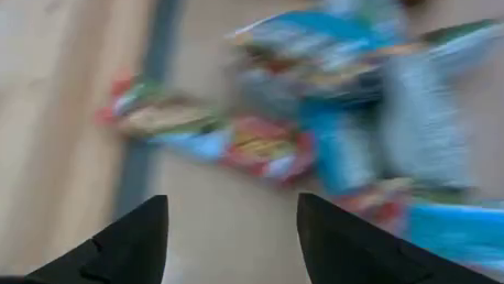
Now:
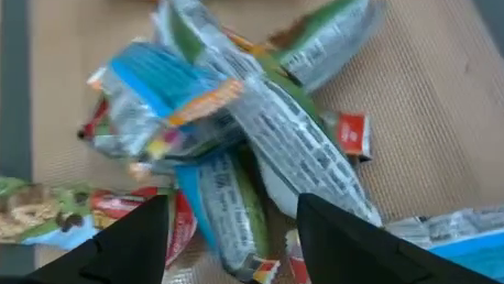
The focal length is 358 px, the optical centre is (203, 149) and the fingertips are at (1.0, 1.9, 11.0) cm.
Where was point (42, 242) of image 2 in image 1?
[172, 143]
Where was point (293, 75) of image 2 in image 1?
[432, 63]
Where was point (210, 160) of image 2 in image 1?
[347, 109]
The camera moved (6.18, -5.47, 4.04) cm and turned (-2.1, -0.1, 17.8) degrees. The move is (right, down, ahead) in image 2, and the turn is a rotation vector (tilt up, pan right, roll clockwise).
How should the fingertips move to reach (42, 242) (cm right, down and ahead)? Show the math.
Match in image 1: (172, 143)
Lens distortion: small
Corrected for the turn = (172, 143) rotated by (2.1, 0.1, -17.8) degrees = (170, 140)
Shift in x = 170 − 42 = 128 px
Pixels from centre = 170 − 203 = -33 px
Depth = (focal length × move right − pixels from centre × move ahead) / shift = (358 × 6.18 − (-33) × 4.04) / 128 = (2212.44 − (-133.32)) / 128 = 2345.76 / 128 = 18.3 cm
Right of the camera = (x − centre x) × depth / focal length = (42 − 203) × 18.3 / 358 = -8.2 cm
Down from the camera = (y − centre y) × depth / focal length = (242 − 149) × 18.3 / 358 = 4.8 cm
From the fingertips = (right, down, depth) − fingertips = (-8.2, 4.8, 18.3) − (1.0, 1.9, 11.0) = (-9.2, 2.9, 7.3) cm
Between the fingers? no
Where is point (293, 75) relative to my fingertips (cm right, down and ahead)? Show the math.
Match in image 1: (432, 63)
Lens distortion: small
Corrected for the turn = (432, 63) rotated by (2.1, 0.1, -17.8) degrees = (396, -18)
Shift in x = 396 − 293 = 103 px
Pixels from centre = 396 − 203 = 193 px
Depth = (focal length × move right − pixels from centre × move ahead) / shift = (358 × 6.18 − 193 × 4.04) / 103 = (2212.44 − 779.72) / 103 = 1432.72 / 103 = 13.9 cm
Right of the camera = (x − centre x) × depth / focal length = (293 − 203) × 13.9 / 358 = 3.5 cm
Down from the camera = (y − centre y) × depth / focal length = (75 − 149) × 13.9 / 358 = -2.9 cm
From the fingertips = (right, down, depth) − fingertips = (3.5, -2.9, 13.9) − (1.0, 1.9, 11.0) = (2.5, -4.8, 2.9) cm
Between the fingers? no
